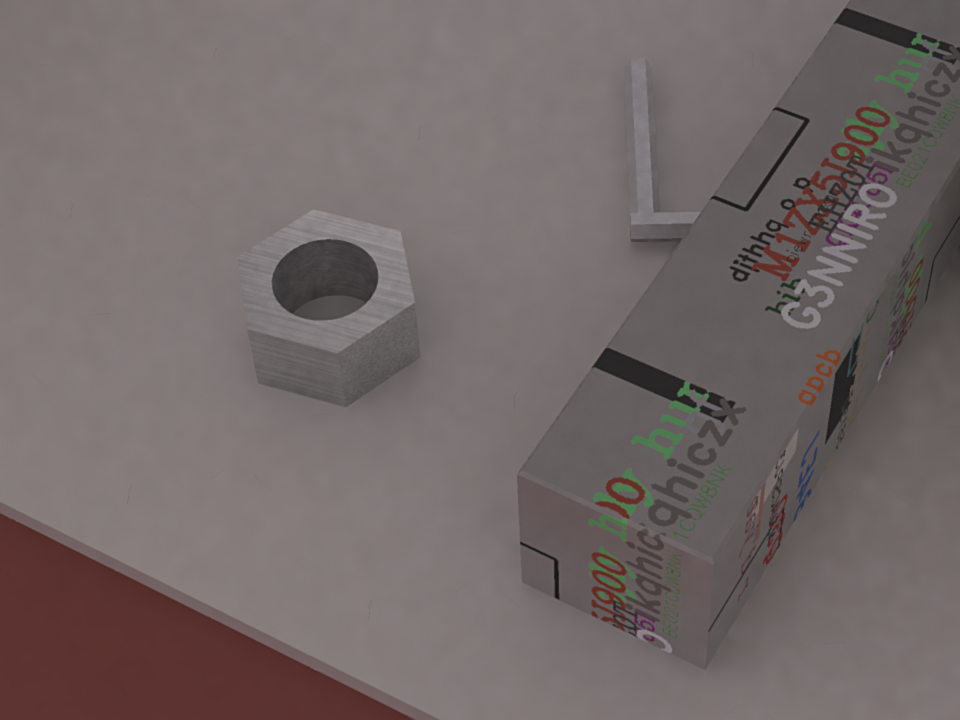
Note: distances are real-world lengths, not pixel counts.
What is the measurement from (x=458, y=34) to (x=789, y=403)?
17.8 cm

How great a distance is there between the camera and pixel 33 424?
49.0cm

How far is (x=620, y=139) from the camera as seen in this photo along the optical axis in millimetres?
539

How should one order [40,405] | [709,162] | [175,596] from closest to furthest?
[175,596] → [40,405] → [709,162]

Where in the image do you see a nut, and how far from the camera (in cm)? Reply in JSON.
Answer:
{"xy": [324, 271], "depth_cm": 50.4}

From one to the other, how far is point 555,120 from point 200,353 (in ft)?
0.371

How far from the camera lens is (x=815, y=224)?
46.3 cm

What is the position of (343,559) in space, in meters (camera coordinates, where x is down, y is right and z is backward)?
(0.044, -0.030, -0.464)

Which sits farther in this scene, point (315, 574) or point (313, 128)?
point (313, 128)

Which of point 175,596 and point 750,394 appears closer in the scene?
point 750,394

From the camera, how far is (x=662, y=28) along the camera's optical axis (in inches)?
22.21

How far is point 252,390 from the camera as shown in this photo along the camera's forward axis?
494mm

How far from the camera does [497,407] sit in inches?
19.21

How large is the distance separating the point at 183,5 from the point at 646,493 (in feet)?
0.754

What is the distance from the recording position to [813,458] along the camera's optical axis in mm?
456

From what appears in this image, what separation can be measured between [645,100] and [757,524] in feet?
0.482

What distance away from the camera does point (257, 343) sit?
18.98 inches

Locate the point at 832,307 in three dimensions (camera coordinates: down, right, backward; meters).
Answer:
(-0.011, 0.075, -0.448)
